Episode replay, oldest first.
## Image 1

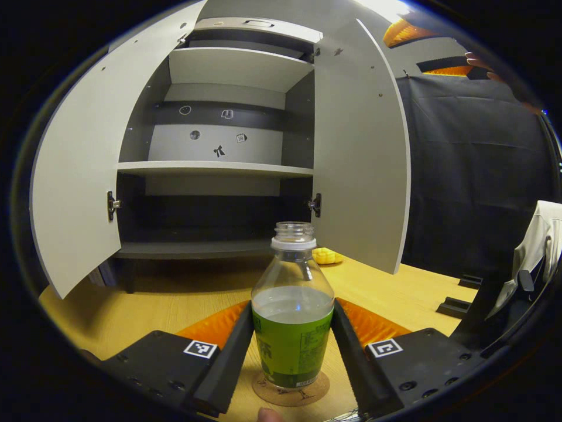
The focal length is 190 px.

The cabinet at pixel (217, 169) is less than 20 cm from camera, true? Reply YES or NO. NO
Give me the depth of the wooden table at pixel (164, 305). approximately 30.4 cm
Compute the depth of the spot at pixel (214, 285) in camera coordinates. approximately 42.9 cm
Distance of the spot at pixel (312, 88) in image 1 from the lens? approximately 46.3 cm
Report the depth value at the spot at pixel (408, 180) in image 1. approximately 22.3 cm
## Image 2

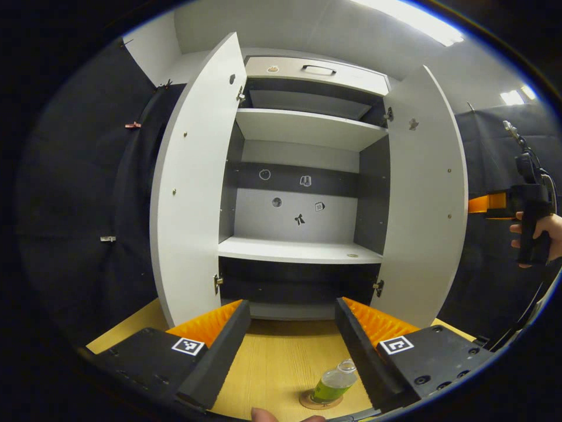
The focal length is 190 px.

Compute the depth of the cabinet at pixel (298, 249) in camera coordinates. approximately 57.7 cm
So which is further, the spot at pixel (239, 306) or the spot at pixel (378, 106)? the spot at pixel (378, 106)
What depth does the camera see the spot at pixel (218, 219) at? approximately 45.3 cm
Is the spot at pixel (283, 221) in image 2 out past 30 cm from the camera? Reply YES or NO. YES
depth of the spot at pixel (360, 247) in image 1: approximately 30.6 cm
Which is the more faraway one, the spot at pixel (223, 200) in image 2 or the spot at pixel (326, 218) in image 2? the spot at pixel (326, 218) in image 2
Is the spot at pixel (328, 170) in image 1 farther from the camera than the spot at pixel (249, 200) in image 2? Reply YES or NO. NO
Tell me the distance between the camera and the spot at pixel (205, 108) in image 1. approximately 56.2 cm
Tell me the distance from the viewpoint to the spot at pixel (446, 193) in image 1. approximately 79.1 cm
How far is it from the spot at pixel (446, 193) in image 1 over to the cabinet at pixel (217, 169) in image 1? approximately 119.8 cm
